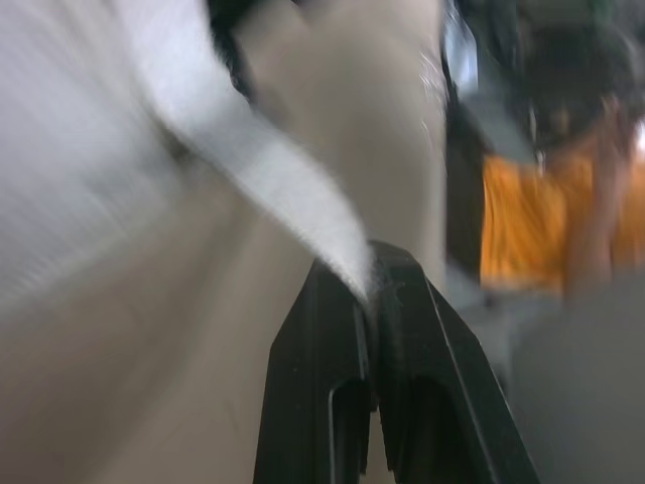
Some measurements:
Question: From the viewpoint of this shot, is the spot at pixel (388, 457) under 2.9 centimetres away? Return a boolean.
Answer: False

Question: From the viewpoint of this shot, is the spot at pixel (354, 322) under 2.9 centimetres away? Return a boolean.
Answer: False

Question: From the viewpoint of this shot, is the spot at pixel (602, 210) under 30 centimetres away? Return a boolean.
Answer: False

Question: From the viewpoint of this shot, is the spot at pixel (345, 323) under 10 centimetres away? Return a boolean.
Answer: True

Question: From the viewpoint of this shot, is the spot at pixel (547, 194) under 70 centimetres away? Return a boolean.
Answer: False

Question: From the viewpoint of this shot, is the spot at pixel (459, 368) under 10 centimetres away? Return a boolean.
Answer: True

